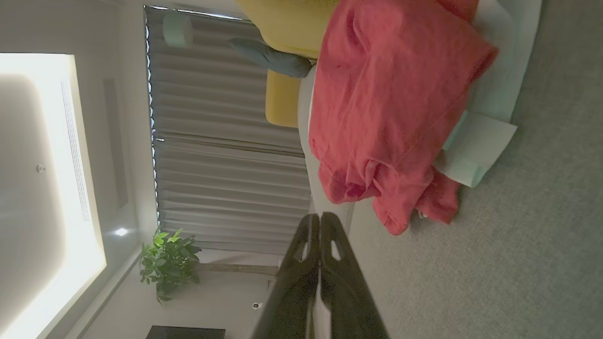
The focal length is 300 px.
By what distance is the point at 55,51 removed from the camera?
2599 millimetres

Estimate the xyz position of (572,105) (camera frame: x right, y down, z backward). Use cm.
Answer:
(11.7, -2.8, -12.5)

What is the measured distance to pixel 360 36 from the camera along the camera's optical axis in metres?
0.227

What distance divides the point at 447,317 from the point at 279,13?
1.856 feet

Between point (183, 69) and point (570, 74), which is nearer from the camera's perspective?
point (570, 74)

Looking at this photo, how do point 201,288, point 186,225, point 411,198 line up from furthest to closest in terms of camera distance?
point 186,225 > point 201,288 > point 411,198

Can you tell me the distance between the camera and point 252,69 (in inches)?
144.95

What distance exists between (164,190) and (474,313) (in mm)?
4404

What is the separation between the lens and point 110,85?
3.397 meters

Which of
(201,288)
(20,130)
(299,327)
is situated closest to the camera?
(299,327)

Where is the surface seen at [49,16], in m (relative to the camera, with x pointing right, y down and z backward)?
(-1.978, -1.204, -2.497)

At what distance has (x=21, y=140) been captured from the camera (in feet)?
7.110

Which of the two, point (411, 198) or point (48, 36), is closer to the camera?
point (411, 198)

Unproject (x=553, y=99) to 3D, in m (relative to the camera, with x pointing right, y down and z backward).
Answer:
(0.116, -0.033, -0.134)

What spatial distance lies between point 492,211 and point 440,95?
0.234ft

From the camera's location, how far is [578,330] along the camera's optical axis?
4.26 inches

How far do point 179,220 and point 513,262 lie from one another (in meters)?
4.525

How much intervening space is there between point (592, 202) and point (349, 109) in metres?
0.157

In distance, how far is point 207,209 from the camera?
420.6 centimetres

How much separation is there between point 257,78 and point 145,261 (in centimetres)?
251.7

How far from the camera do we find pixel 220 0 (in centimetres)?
252.6

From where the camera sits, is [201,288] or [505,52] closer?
[505,52]

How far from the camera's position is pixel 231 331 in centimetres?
299.6
